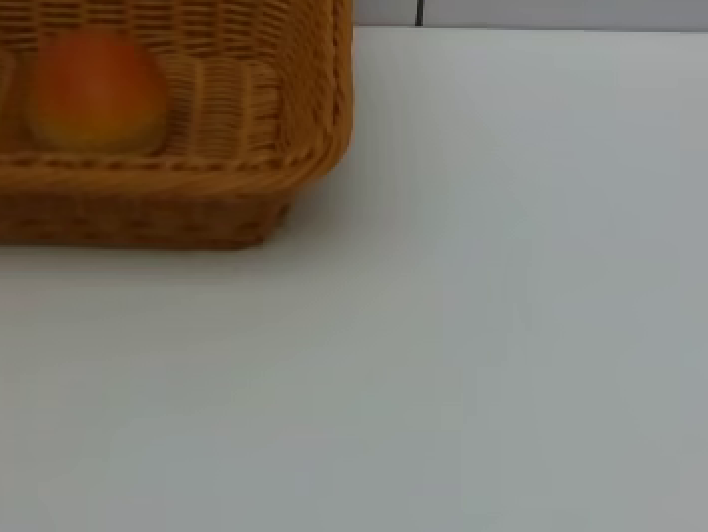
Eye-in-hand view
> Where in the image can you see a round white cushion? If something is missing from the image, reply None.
None
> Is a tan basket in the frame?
yes
